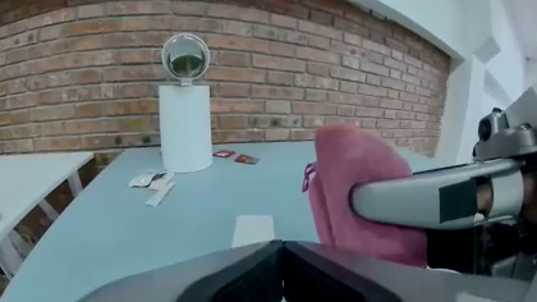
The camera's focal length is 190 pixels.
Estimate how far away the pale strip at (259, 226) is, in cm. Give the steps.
Physical size ~ 6.2 cm
Edges: (234, 232), (273, 224)
Size in the image = sqrt((273 - 234)**2 + (232 - 224)**2) = 40 px
Depth = focal length * physical size / size in the image = 190 * 6.2 / 40 = 29.4 cm
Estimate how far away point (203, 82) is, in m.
0.653
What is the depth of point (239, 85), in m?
0.704
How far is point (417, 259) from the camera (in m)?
0.103
